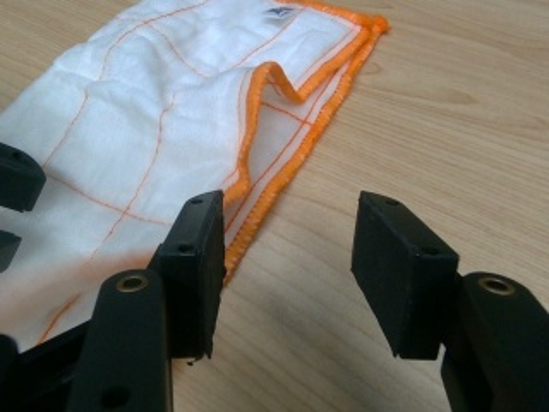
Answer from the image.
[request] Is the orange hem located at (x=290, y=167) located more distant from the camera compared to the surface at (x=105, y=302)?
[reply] yes
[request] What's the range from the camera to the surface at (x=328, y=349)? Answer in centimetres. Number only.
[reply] 12.9
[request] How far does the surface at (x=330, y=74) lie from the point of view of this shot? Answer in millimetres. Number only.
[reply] 199
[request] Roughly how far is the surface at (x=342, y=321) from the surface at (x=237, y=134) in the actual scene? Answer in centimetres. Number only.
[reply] 8.5
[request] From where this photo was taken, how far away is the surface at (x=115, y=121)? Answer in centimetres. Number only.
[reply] 16.4
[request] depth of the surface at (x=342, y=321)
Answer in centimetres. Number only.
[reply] 13.4
